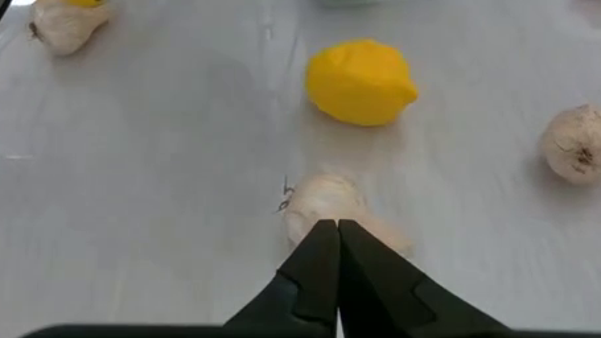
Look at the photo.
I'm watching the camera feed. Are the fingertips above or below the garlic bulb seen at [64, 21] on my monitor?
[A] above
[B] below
[B]
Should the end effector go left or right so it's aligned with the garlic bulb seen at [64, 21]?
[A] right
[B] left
[B]
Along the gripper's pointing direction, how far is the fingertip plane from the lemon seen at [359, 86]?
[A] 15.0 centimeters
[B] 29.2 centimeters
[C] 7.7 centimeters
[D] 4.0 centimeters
[A]
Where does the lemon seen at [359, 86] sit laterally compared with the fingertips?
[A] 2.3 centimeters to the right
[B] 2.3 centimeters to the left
[A]
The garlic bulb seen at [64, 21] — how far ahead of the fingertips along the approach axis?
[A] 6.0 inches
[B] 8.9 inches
[B]
